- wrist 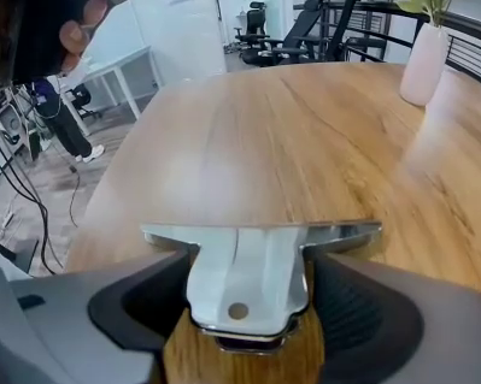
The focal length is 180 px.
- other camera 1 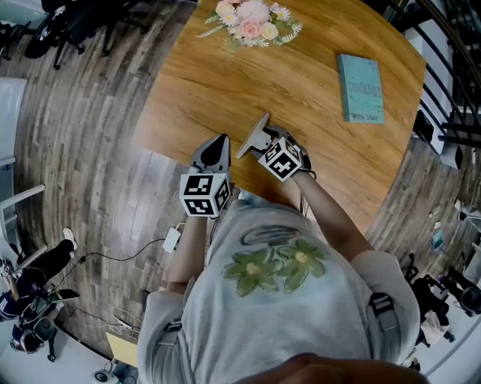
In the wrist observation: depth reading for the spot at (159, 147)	0.7 ft
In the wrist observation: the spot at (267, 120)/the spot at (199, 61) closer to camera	The spot at (267, 120)
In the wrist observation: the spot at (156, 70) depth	7.2 ft
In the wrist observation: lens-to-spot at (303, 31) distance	4.2 ft
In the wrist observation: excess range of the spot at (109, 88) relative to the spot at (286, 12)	1.7 ft
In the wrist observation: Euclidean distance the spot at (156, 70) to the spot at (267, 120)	9.6 ft
